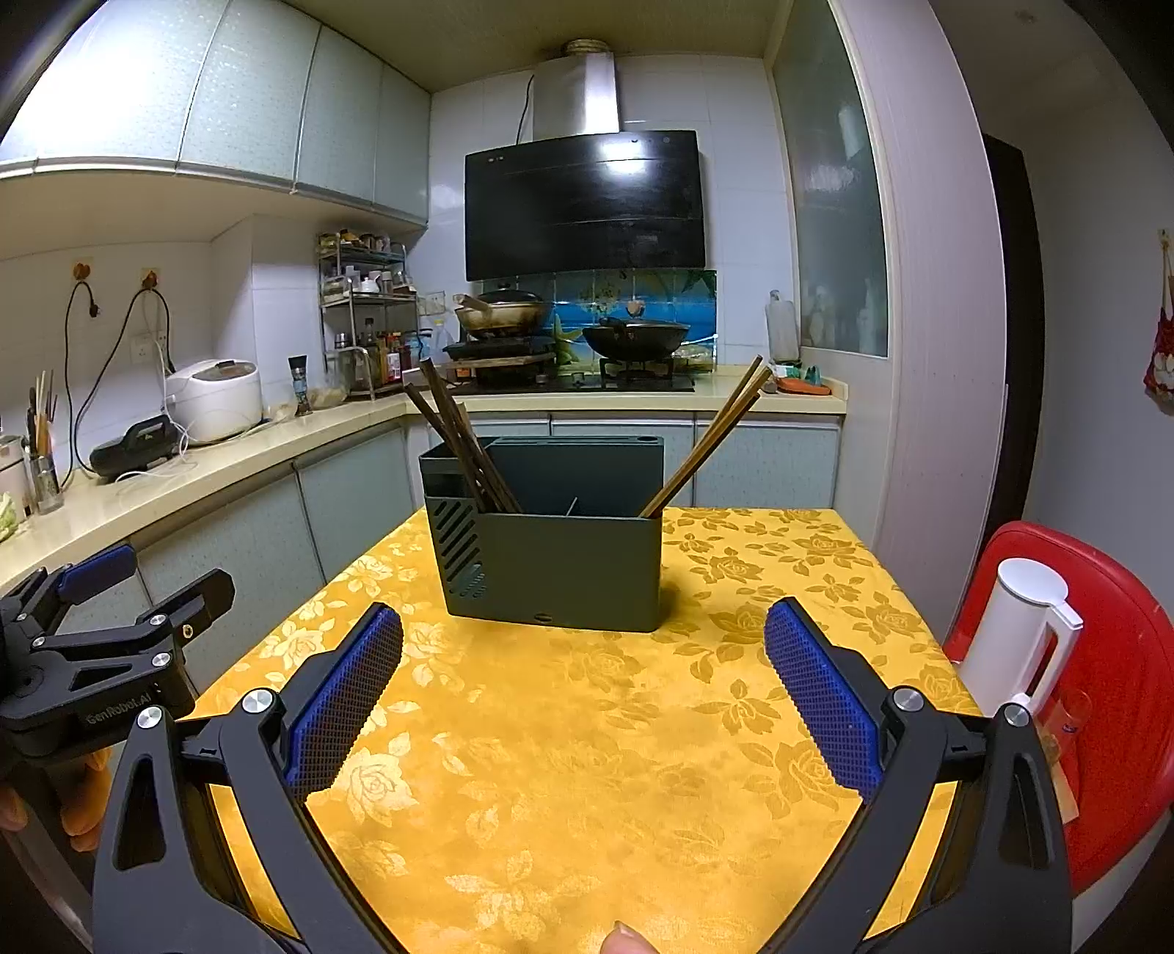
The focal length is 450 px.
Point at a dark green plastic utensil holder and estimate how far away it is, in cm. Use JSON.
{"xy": [577, 561], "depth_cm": 37.9}
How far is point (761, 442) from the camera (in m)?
1.057
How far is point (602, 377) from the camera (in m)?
1.386
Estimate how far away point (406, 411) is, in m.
1.215
